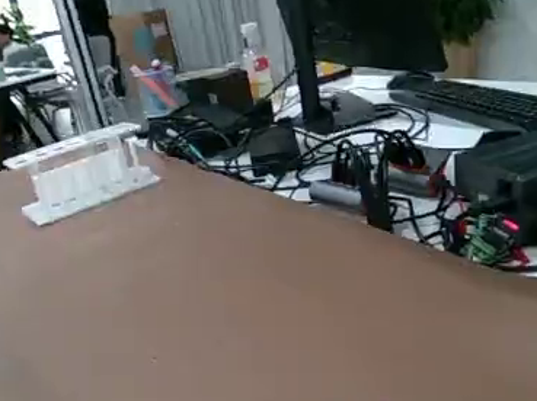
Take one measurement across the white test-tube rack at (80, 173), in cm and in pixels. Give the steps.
Physical size ≈ 12.3 cm
Opposite edges: (69, 138), (94, 207)
Size in pixels = √((94 - 69)² + (207 - 138)²) = 73 px
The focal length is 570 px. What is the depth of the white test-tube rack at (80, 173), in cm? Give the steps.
Depth = focal length · physical size / size in pixels = 570 · 12.3 / 73 = 96.0 cm
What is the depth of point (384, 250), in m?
0.593
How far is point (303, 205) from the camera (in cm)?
74.8
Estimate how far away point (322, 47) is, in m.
1.172
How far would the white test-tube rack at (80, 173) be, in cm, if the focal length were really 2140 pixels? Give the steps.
Depth = focal length · physical size / size in pixels = 2140 · 12.3 / 73 = 360.6 cm
